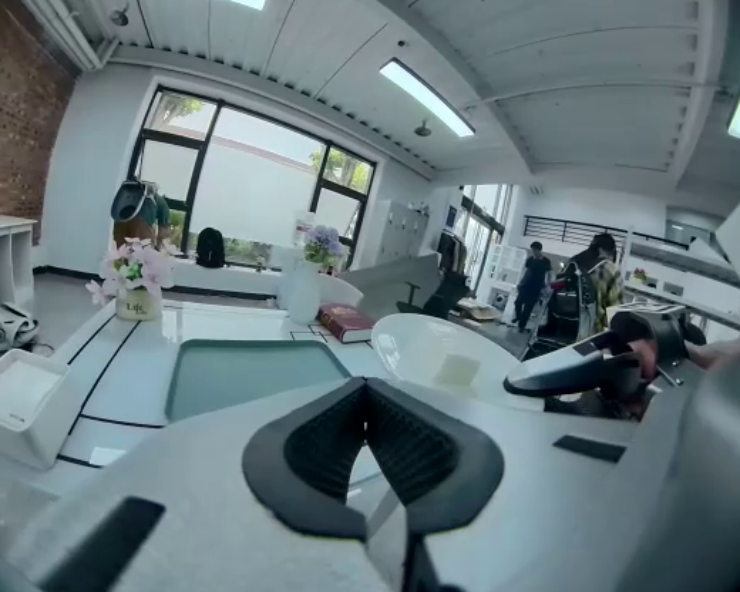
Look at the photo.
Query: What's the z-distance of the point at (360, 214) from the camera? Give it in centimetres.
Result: approximately 351.4 centimetres
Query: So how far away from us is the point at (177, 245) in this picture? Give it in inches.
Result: approximately 84.1 inches
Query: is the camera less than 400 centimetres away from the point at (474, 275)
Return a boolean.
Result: false
